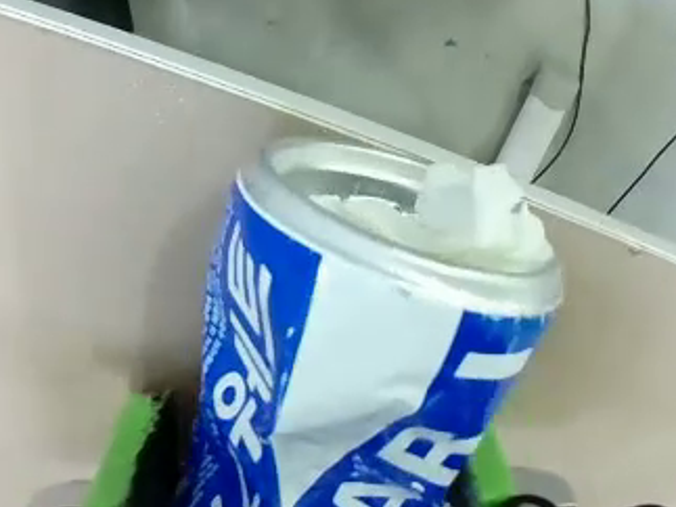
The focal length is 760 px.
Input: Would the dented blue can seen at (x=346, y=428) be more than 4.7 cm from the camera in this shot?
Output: Yes.
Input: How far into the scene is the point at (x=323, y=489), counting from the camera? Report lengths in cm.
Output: Estimated at 10.4 cm.
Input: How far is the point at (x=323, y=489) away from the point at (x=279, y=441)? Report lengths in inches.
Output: 0.4 in
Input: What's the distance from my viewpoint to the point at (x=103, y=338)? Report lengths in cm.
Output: 15.0 cm.
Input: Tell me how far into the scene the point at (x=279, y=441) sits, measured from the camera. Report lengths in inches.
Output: Maybe 4.0 in.
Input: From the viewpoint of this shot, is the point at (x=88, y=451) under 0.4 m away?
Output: Yes.
